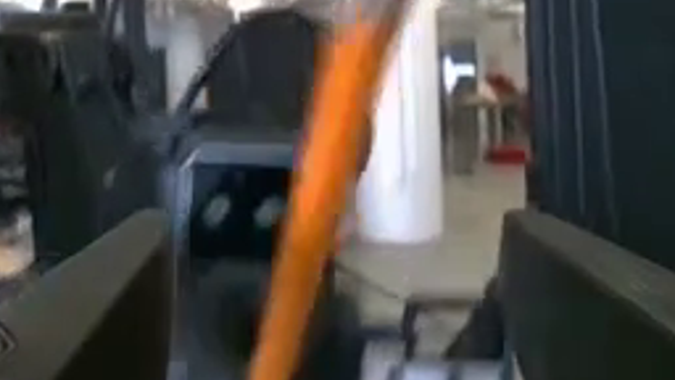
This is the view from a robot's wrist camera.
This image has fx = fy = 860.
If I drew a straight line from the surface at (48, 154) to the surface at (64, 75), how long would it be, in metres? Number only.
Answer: 0.05
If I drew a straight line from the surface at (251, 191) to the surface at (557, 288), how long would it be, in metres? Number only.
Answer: 0.20
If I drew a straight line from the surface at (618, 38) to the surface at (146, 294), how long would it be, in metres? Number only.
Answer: 3.07
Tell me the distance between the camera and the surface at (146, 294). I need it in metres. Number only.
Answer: 0.09
